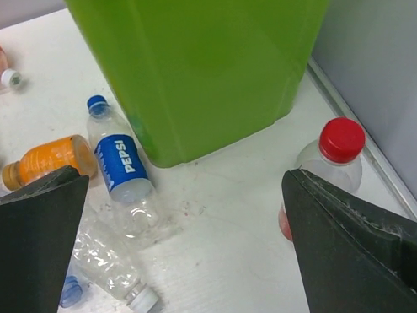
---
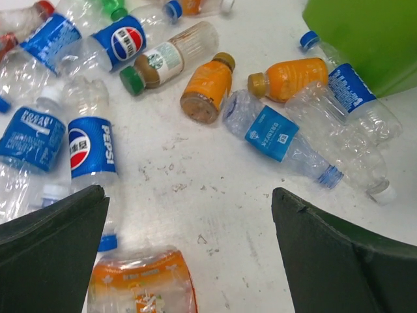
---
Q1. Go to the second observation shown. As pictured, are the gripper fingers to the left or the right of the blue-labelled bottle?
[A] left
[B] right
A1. B

